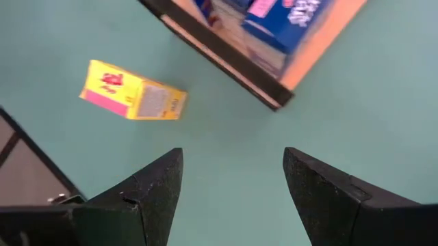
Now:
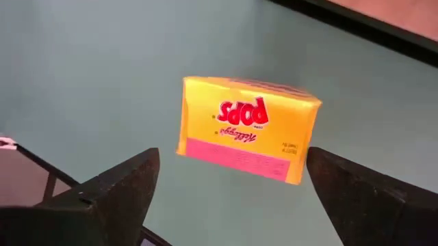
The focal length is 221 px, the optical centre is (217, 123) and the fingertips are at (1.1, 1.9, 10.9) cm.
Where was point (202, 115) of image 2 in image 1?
[94, 79]
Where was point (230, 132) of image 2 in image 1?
[105, 88]
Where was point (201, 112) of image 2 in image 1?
[94, 77]
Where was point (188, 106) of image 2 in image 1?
[89, 74]
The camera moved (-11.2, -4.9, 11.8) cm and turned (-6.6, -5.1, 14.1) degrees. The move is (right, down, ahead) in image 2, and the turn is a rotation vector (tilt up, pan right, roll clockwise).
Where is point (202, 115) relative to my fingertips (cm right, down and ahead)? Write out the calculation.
Match in image 1: (94, 79)
Lens distortion: small
Corrected for the turn = (94, 79) rotated by (6.6, 5.1, -14.1) degrees = (106, 83)
Parallax in x = 106 − 202 = -96 px
Pixels from centre = 106 − 217 = -111 px
Depth = (focal length × move right − pixels from centre × move ahead) / parallax = (221 × (-11.2) − (-111) × 11.8) / (-96) = (-2475.2 − (-1309.8)) / (-96) = -1165.4 / (-96) = 12.1 cm
Right of the camera = (x − centre x) × depth / focal length = (202 − 217) × 12.1 / 221 = -0.8 cm
Down from the camera = (y − centre y) × depth / focal length = (115 − 123) × 12.1 / 221 = -0.4 cm
From the fingertips = (right, down, depth) − fingertips = (-0.8, -0.4, 12.1) − (1.1, 1.9, 10.9) = (-1.9, -2.3, 1.2) cm
Between the fingers? no
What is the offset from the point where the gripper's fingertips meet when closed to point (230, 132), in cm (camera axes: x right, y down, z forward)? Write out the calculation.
Match in image 1: (105, 88)
Lens distortion: small
Corrected for the turn = (105, 88) rotated by (6.6, 5.1, -14.1) degrees = (119, 89)
Parallax in x = 119 − 230 = -111 px
Pixels from centre = 119 − 217 = -98 px
Depth = (focal length × move right − pixels from centre × move ahead) / parallax = (221 × (-11.2) − (-98) × 11.8) / (-111) = (-2475.2 − (-1156.4)) / (-111) = -1318.8 / (-111) = 11.9 cm
Right of the camera = (x − centre x) × depth / focal length = (230 − 217) × 11.9 / 221 = 0.7 cm
Down from the camera = (y − centre y) × depth / focal length = (132 − 123) × 11.9 / 221 = 0.5 cm
From the fingertips = (right, down, depth) − fingertips = (0.7, 0.5, 11.9) − (1.1, 1.9, 10.9) = (-0.4, -1.4, 1.0) cm
Between the fingers? maybe
